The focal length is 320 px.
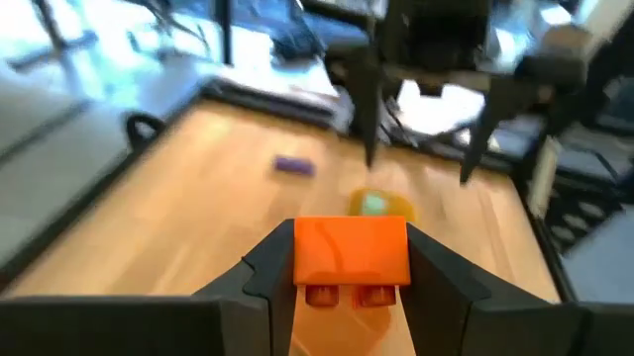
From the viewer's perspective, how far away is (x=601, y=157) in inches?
95.46

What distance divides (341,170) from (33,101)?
2.498 m

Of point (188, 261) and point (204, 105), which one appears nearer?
point (188, 261)

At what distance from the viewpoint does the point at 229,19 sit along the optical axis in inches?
84.29

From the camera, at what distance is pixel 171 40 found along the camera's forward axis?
304.0 cm

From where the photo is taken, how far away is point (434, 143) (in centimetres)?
71.3

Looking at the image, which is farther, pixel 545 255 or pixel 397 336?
pixel 545 255

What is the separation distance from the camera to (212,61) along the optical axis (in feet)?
9.629

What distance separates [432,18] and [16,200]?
201.3 cm

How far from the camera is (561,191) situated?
27.15 inches

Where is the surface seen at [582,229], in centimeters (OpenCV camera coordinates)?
(60.8, 11.3, 73.1)

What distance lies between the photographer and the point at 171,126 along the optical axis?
25.11 inches

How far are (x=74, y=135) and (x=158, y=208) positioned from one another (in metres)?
1.906

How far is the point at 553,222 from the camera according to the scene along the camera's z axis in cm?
73.5

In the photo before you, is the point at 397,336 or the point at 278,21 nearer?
the point at 397,336

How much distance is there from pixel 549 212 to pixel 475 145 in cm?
60.0

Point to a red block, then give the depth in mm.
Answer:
[352,259], 89 mm

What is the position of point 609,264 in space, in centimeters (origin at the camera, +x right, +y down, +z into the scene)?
(161.0, 46.5, 175.9)
